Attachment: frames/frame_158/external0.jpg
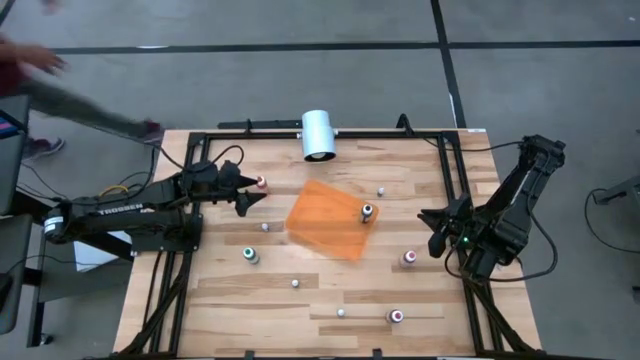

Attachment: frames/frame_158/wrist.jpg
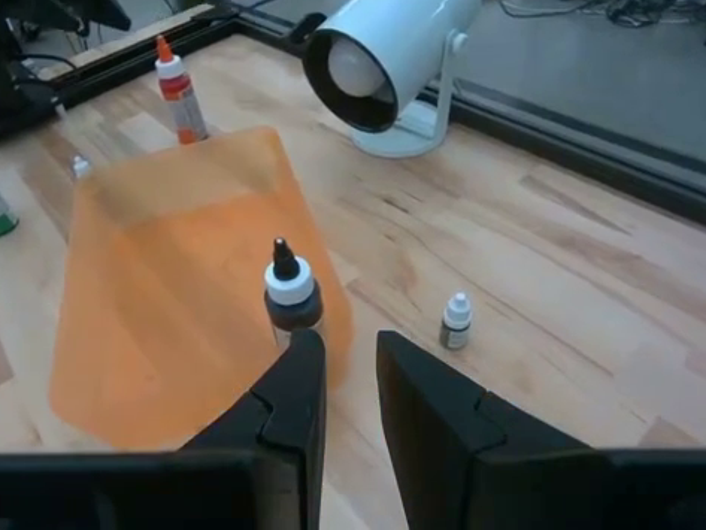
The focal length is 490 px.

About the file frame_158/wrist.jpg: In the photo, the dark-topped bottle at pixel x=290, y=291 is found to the left of the gripper.
